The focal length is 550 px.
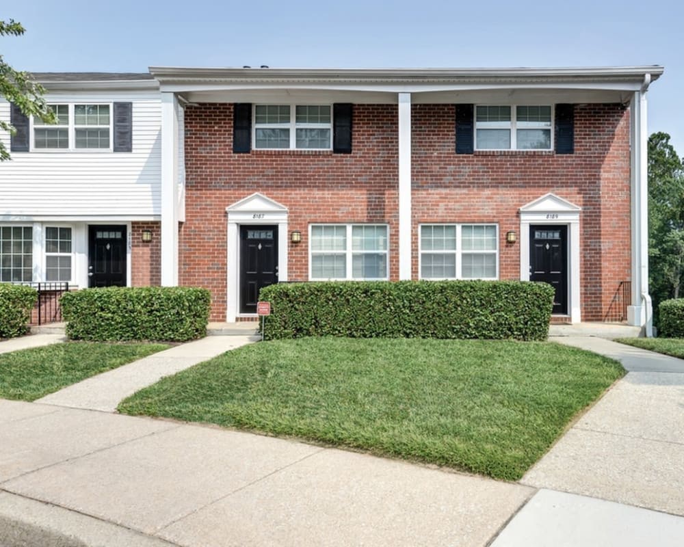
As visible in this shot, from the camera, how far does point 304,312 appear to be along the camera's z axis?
973 centimetres

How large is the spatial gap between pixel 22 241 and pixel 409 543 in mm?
12692

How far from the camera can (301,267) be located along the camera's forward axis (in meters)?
12.7

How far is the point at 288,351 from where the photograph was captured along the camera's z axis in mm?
8109

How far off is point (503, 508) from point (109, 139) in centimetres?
1205

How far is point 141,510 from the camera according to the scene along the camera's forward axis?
3314mm

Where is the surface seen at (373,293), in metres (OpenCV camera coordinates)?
(0.55, 0.36, 9.77)

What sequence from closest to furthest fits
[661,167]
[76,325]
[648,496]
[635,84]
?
[648,496]
[76,325]
[635,84]
[661,167]

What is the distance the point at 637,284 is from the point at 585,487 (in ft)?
31.2

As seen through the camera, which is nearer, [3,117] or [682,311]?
[682,311]

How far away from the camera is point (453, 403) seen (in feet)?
17.9

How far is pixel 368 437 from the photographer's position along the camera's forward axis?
445 cm

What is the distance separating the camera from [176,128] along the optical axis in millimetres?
11711

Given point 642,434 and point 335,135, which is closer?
point 642,434

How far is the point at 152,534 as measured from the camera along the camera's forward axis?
3037mm

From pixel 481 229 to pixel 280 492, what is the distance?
1021 centimetres

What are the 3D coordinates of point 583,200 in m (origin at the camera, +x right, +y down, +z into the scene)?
(5.53, -1.67, 12.64)

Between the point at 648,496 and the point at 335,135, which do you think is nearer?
the point at 648,496

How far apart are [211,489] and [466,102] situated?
1097 cm

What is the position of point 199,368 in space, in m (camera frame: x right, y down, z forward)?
(-1.91, 1.27, 7.37)

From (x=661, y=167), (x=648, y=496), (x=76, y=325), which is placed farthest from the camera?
(x=661, y=167)

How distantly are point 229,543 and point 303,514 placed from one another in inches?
19.1

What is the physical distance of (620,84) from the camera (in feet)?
37.5
